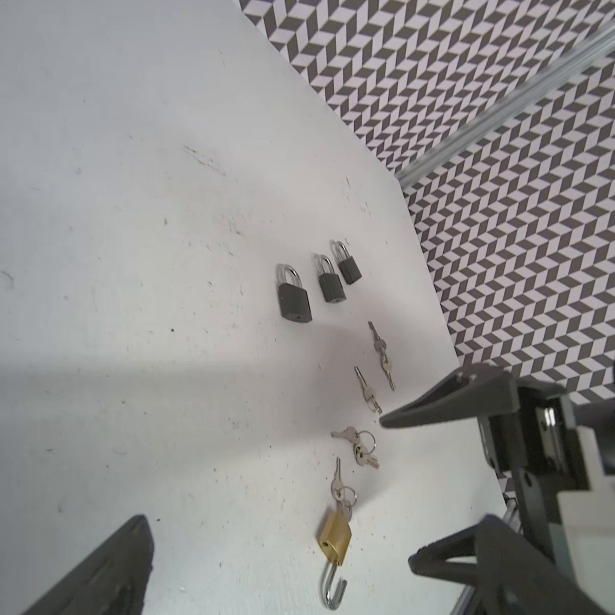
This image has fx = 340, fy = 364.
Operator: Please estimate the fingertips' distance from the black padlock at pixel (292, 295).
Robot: 0.230 m
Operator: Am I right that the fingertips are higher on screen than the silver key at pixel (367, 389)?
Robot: no
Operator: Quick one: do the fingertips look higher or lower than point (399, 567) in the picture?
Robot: higher
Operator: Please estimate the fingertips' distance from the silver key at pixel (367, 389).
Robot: 0.284 m
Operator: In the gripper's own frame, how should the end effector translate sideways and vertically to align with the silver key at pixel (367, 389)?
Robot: 0.066 m to the right; 0.125 m down
